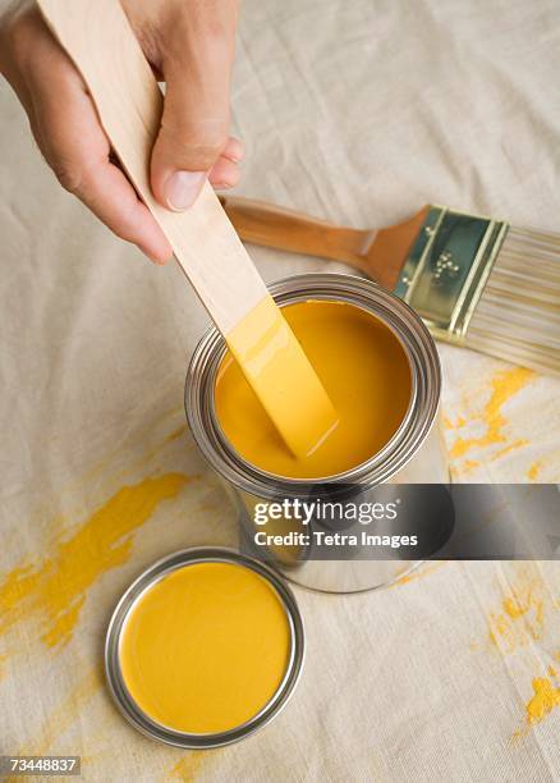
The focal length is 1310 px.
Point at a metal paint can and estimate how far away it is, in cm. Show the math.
Position in the image: (359, 481)
Edges: (306, 586), (354, 276)
Apparent size = √((354 − 306)² + (586 − 276)²) = 314 px
Actual size ≈ 13.9 cm
Distance from the camera = focal length × actual size / apparent size = 1310 × 13.9 / 314 = 58.0 cm
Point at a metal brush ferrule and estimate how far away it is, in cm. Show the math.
Position in the image: (450, 269)
Edges: (431, 332), (467, 214)
Apparent size = √((467 − 431)² + (332 − 214)²) = 123 px
Actual size ≈ 6.3 cm
Distance from the camera = focal length × actual size / apparent size = 1310 × 6.3 / 123 = 67.1 cm
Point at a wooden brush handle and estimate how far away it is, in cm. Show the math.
Position in the image: (297, 232)
Edges: (225, 210), (366, 251)
Apparent size = √((366 − 225)² + (251 − 210)²) = 147 px
Actual size ≈ 7.8 cm
Distance from the camera = focal length × actual size / apparent size = 1310 × 7.8 / 147 = 69.5 cm
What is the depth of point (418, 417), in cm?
56.4
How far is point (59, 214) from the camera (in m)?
0.731
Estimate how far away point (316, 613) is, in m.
0.624
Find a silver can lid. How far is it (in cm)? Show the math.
Position in the image: (125, 613)
Edges: (125, 718), (279, 577)
Apparent size = √((279 − 125)² + (718 − 577)²) = 209 px
Actual size ≈ 9.8 cm
Distance from the camera = focal length × actual size / apparent size = 1310 × 9.8 / 209 = 61.4 cm
